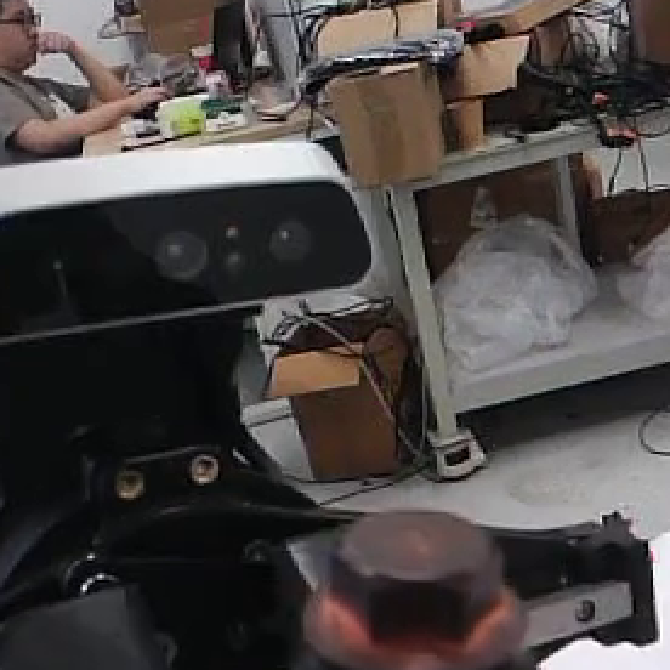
For the box at (389,105), the width is 18 centimeters.
